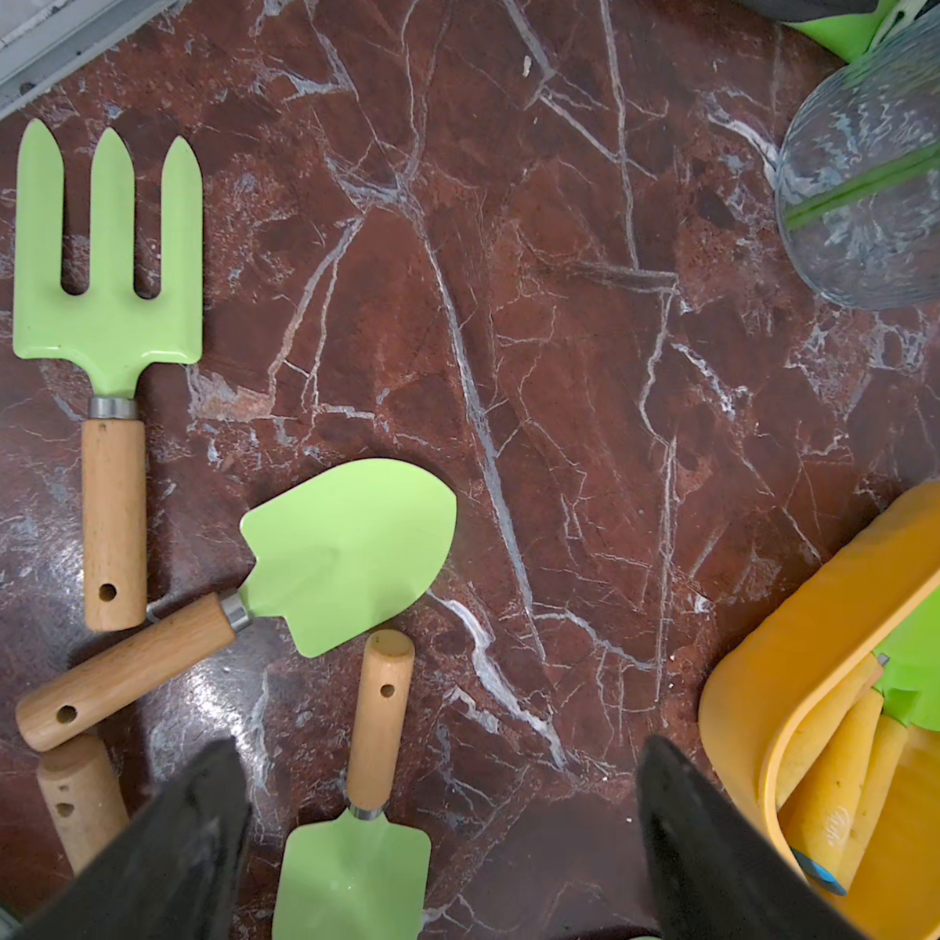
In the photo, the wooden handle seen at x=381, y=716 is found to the left of the gripper.
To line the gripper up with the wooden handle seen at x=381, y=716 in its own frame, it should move 0.03 m left and 0.12 m down.
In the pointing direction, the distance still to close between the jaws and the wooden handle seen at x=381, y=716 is 0.11 m.
